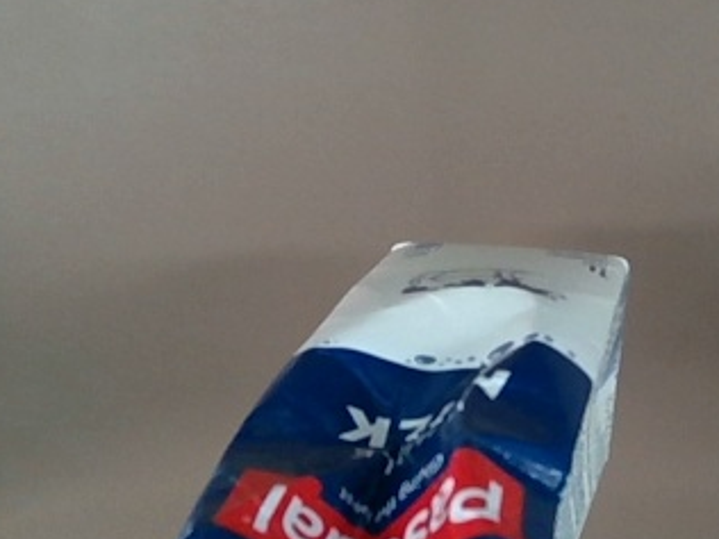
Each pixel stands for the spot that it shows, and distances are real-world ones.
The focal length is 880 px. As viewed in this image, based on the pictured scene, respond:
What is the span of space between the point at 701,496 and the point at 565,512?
410 millimetres

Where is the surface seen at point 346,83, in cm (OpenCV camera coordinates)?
(-0.5, -9.6, 46.9)

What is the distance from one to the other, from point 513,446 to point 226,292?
1.271 feet

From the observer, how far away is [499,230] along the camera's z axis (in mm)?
476

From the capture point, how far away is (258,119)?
1.579 ft

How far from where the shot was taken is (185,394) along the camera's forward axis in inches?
20.85

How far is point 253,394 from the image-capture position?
0.52m

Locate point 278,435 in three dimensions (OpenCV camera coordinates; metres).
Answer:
(-0.013, 0.027, 0.143)

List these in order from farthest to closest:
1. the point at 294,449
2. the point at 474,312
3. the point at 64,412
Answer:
the point at 64,412
the point at 474,312
the point at 294,449

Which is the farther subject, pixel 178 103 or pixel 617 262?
pixel 178 103

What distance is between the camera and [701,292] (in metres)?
0.47

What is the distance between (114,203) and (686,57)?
1.032ft

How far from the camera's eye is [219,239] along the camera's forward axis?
19.75 inches

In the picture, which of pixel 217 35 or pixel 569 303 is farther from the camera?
pixel 217 35

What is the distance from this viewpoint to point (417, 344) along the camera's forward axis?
17.4 centimetres

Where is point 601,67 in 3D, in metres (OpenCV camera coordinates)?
(0.124, -0.103, 0.447)

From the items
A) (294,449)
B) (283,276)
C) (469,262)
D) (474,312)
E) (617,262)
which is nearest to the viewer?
(294,449)

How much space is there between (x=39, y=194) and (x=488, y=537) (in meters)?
0.45

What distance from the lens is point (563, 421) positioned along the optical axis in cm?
14.6

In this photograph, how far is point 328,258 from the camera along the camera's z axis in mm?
495

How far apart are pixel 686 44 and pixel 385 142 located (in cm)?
16.1

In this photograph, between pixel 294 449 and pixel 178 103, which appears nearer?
pixel 294 449

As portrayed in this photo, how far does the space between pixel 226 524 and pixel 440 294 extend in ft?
0.30
